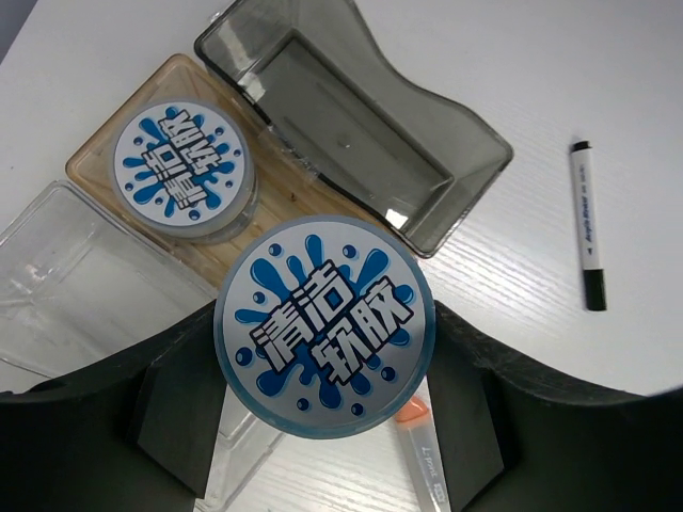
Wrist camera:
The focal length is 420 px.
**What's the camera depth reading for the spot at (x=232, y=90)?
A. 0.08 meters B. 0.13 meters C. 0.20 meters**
C

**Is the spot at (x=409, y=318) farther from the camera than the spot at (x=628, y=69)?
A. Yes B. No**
B

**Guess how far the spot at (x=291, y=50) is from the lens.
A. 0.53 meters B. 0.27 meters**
B

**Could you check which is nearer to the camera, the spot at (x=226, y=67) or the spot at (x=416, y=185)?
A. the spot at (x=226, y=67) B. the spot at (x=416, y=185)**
A

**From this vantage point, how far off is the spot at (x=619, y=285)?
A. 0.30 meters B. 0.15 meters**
A

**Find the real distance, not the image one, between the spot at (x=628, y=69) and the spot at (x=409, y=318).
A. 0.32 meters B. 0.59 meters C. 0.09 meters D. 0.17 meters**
A

